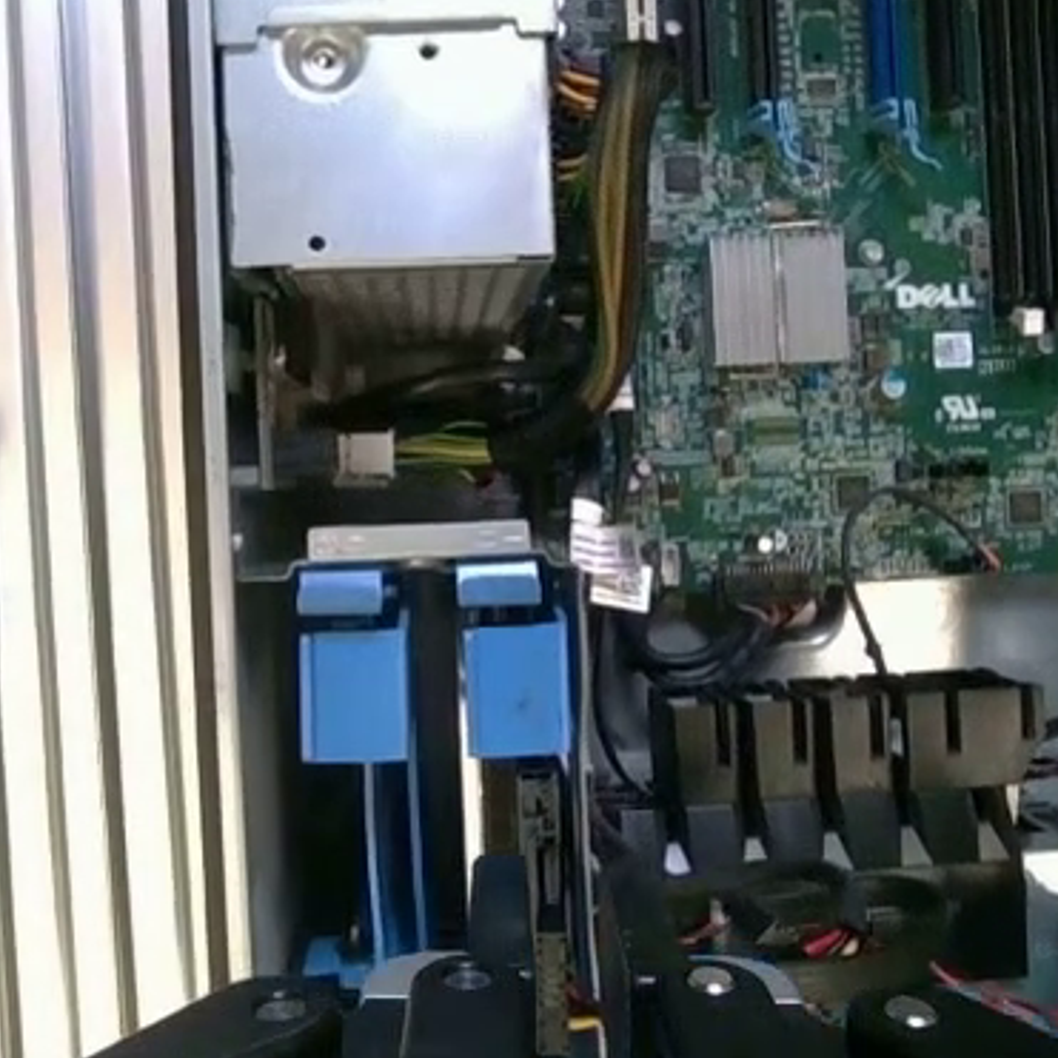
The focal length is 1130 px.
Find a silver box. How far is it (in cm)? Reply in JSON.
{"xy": [380, 52], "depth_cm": 21.4}
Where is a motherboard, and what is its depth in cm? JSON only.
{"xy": [1022, 172], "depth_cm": 36.1}
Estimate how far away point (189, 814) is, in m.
0.380
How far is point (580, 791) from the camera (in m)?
0.232
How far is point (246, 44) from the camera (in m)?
0.211
